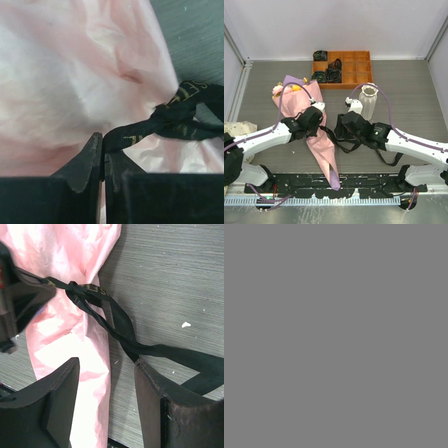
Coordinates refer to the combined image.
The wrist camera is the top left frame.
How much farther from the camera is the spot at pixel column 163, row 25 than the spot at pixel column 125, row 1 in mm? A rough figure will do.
Estimated 32 millimetres.
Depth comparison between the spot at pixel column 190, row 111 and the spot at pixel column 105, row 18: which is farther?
The spot at pixel column 105, row 18 is further.
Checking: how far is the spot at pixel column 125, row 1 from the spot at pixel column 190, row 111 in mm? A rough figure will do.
Around 81 millimetres.
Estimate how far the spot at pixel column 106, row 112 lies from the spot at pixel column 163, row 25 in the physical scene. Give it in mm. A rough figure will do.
Best guess: 85 millimetres.
